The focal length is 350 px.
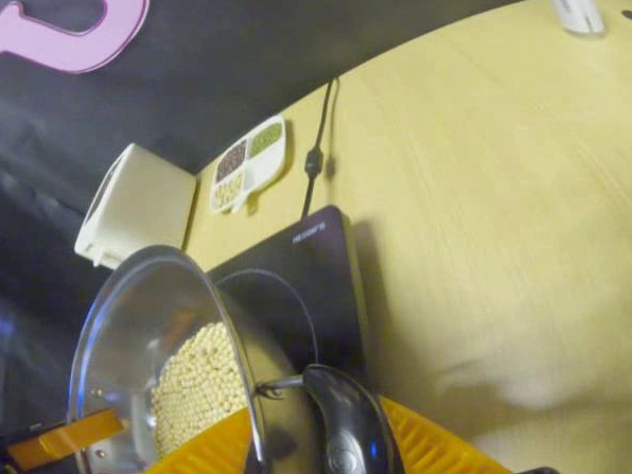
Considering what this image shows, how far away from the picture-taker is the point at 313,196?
39.6cm

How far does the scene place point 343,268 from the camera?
0.243 metres

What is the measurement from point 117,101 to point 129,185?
190 mm

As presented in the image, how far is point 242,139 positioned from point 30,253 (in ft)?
1.978

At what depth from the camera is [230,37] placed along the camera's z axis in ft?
1.418

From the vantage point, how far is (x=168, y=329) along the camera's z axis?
0.256 m

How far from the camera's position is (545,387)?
0.505 ft

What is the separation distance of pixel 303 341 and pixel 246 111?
1.601 ft

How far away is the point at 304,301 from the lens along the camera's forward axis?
248 mm

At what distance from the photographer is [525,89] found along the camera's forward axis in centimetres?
27.0

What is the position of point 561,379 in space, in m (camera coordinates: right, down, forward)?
(0.151, 0.094, 0.150)

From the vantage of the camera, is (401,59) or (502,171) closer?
(502,171)

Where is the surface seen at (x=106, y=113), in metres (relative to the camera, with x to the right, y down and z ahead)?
(-0.392, -0.274, 0.514)

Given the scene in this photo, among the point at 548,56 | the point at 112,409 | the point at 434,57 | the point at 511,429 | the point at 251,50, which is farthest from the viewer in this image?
the point at 251,50

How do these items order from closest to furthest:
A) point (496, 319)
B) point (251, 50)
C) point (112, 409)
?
point (496, 319)
point (112, 409)
point (251, 50)

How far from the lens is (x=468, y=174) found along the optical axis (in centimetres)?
27.4

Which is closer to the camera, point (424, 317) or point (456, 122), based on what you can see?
point (424, 317)

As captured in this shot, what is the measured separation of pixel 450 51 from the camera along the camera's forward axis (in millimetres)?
375

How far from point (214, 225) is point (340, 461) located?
479 millimetres

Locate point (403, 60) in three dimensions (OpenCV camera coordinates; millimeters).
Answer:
(127, -298, 429)

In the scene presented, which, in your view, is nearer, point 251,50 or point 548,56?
point 548,56

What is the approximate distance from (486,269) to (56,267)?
87.6 centimetres

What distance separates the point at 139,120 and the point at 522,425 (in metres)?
0.713
